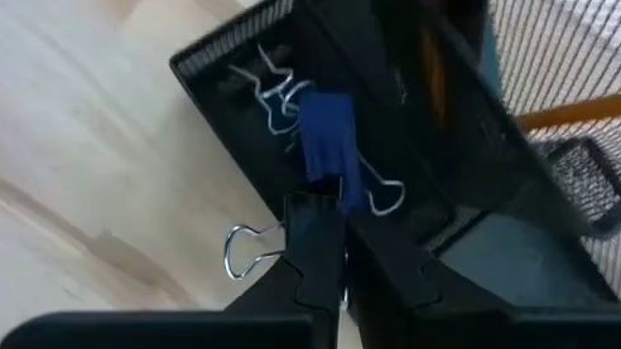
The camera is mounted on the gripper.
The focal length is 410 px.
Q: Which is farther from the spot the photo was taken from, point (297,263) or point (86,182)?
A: Point (86,182).
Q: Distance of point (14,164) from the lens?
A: Approximately 6.6 in.
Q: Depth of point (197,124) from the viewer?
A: Approximately 7.0 in.
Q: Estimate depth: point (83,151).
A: Approximately 6.8 in.
